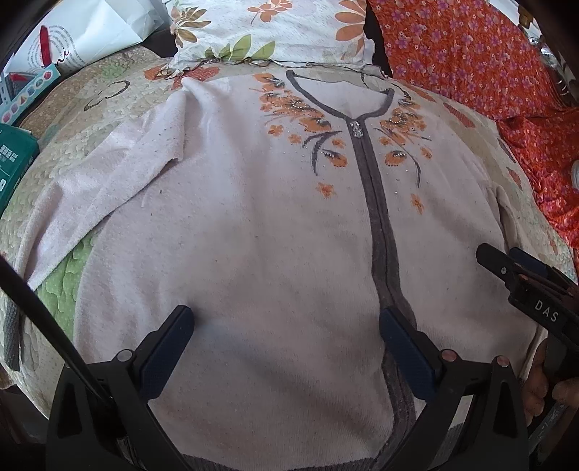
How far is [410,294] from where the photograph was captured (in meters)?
0.129

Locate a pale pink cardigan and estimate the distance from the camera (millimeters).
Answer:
[271,235], 146 millimeters

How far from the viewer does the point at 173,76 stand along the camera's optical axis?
0.907 ft

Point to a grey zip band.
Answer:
[380,217]

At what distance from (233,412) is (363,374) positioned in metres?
0.076

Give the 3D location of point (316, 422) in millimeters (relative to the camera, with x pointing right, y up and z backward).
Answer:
(16, -97, -91)

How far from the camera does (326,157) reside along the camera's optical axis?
191 millimetres

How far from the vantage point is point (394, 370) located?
105 mm

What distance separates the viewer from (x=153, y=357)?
2.53 inches

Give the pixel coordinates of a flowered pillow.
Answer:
[271,28]

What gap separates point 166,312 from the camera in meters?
0.116

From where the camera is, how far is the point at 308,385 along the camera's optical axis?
0.341 feet

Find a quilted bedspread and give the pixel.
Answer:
(71, 108)

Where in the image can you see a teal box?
(13,159)

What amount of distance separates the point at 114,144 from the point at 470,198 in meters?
0.399

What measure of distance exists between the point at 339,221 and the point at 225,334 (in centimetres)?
10.6

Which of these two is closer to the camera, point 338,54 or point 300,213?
point 300,213

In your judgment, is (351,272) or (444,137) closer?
(351,272)

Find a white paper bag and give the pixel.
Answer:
(89, 32)

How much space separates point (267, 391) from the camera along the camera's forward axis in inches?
4.05

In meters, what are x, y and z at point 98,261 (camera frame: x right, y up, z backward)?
(-0.142, -0.014, -0.123)

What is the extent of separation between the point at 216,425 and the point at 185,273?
0.315 ft

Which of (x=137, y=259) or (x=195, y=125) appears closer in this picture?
(x=137, y=259)
